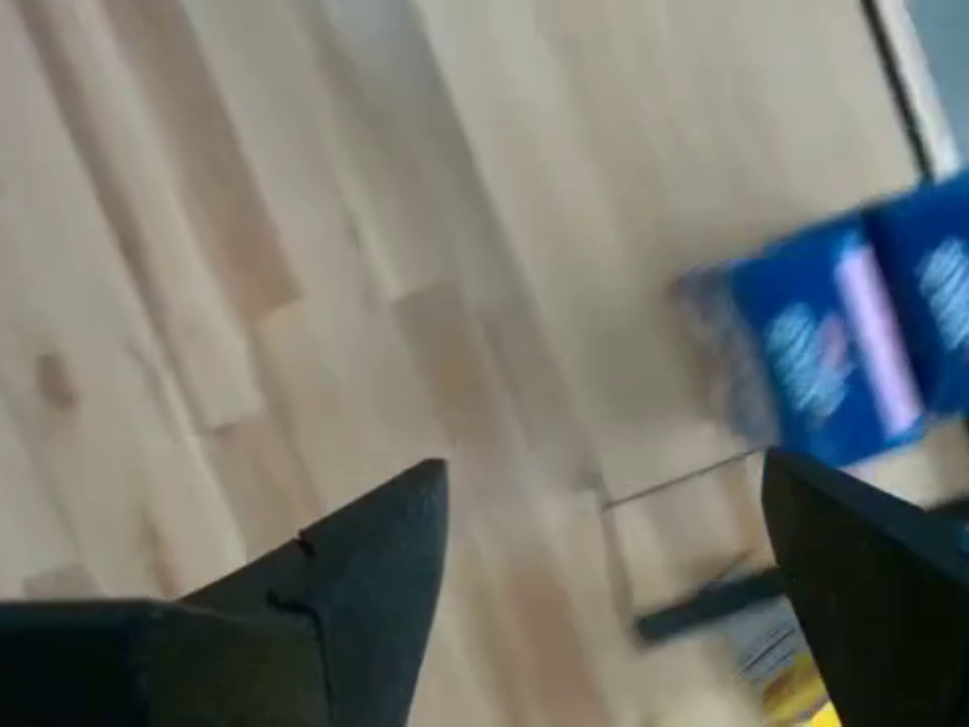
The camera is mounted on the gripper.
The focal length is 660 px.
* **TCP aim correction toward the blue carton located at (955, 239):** right by 10.8 centimetres / up by 2.4 centimetres
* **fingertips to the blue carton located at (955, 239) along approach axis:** 9.5 centimetres
